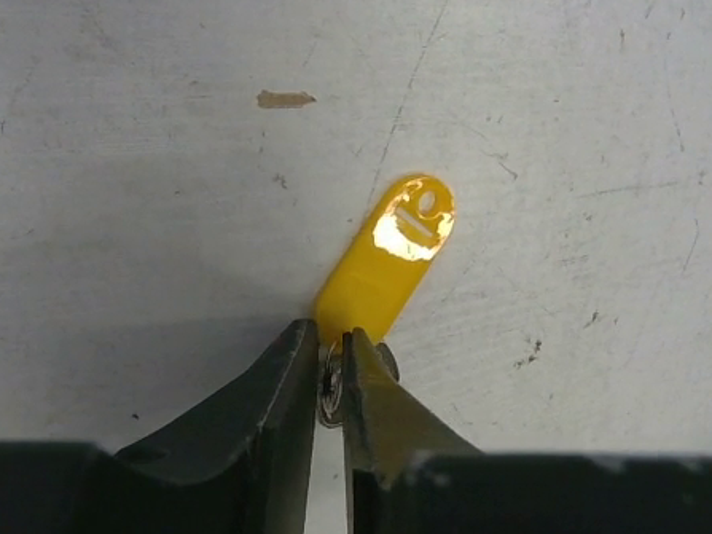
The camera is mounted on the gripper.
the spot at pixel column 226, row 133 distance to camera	12.6 cm
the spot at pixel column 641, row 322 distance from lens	21.6 cm
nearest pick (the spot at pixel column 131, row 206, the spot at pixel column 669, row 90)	the spot at pixel column 131, row 206
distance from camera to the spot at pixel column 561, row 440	21.9 cm
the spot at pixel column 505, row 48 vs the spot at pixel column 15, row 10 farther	the spot at pixel column 505, row 48
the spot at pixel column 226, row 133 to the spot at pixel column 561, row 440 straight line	16.1 cm
